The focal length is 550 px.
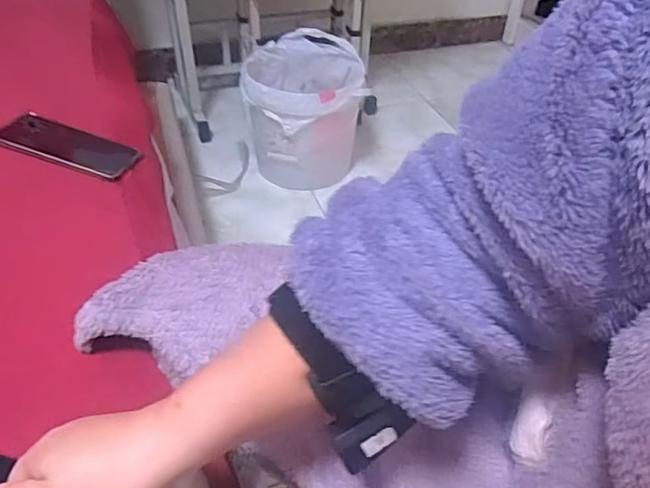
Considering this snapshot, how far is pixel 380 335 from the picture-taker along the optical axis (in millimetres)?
267

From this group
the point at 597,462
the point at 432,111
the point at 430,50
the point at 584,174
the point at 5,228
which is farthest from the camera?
the point at 430,50

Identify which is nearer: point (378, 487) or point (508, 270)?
point (508, 270)

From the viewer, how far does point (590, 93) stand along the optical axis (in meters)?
0.19

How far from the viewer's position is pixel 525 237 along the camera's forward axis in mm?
229

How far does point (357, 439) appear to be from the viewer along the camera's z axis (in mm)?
330

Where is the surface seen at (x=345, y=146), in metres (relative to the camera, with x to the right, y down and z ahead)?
(0.050, -0.232, 1.304)

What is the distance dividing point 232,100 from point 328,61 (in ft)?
1.31

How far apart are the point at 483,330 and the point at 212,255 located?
0.27 metres

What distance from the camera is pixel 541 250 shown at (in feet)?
0.74

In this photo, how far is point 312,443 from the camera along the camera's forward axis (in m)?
0.41

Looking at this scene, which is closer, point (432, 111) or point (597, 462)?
point (597, 462)

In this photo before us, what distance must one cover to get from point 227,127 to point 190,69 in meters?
0.21

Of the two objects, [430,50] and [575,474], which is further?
[430,50]

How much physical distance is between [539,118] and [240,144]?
4.265ft

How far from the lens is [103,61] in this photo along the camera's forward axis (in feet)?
2.94

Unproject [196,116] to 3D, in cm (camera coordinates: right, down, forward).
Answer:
(-34.8, -34.5, 149.7)

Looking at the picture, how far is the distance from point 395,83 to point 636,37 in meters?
1.62

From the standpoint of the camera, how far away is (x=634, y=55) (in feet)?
0.61

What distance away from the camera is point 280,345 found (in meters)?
0.30

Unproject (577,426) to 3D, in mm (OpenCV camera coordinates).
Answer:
(142, 103, 301)

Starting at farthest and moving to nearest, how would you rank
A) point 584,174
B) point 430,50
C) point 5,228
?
point 430,50 → point 5,228 → point 584,174

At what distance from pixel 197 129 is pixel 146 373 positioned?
1.07m
